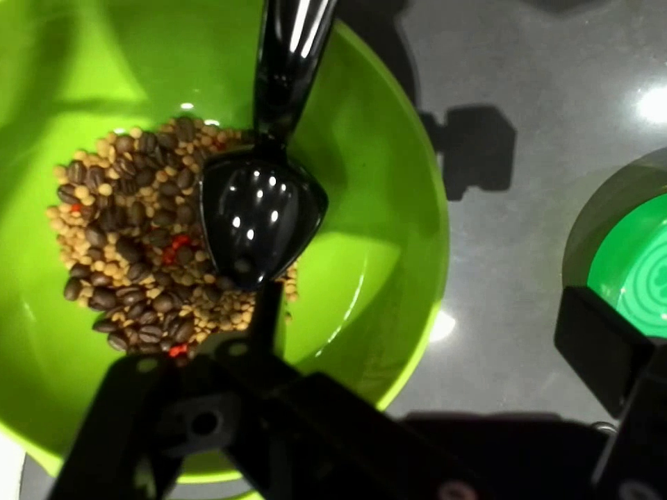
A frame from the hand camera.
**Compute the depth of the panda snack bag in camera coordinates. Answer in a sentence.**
This image doesn't seem to have a panda snack bag in it.

**Where in the image do you see the black spoon, and how far from the camera (in m)?**
(265,208), 0.201m

